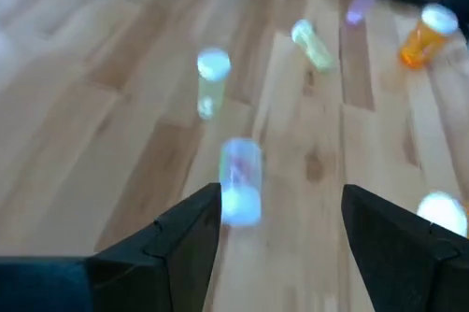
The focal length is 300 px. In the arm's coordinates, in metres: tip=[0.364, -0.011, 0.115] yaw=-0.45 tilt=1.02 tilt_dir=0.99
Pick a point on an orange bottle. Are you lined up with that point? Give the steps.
Orange bottle: at (437, 26)
Spot straight below the gripper: (234, 285)
Gap right in the image ≈ 0.232 m
Gap up in the image ≈ 0.300 m
Image right, in the arm's axes = (cos(yaw), sin(yaw)) = (cos(-0.45), sin(-0.45)) = (0.900, -0.435)
Image up, in the arm's axes = (-sin(yaw), cos(yaw)) = (0.435, 0.900)
Move = gap right × image right + gap up × image up = 0.232 × (0.900, -0.435) + 0.300 × (0.435, 0.900) = (0.339, 0.169) m
New position = tip + move = (0.364, -0.011) + (0.339, 0.169) = (0.703, 0.158) m
Length of the move = √(0.339² + 0.169²) = 0.379 m
Lined up (within 0.02 m)? 0.379 ≥ 0.02, so no
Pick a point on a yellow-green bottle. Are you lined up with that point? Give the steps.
Yellow-green bottle: at (305, 36)
Spot straight below the gripper: (234, 285)
Gap right in the image ≈ 0.069 m
Gap up in the image ≈ 0.291 m
Image right, in the arm's axes = (cos(yaw), sin(yaw)) = (cos(-0.45), sin(-0.45)) = (0.900, -0.435)
Image up, in the arm's axes = (-sin(yaw), cos(yaw)) = (0.435, 0.900)
Move = gap right × image right + gap up × image up = 0.069 × (0.900, -0.435) + 0.291 × (0.435, 0.900) = (0.189, 0.232) m
New position = tip + move = (0.364, -0.011) + (0.189, 0.232) = (0.553, 0.221) m
Length of the move = √(0.189² + 0.232²) = 0.299 m
Lined up (within 0.02 m)? 0.299 ≥ 0.02, so no
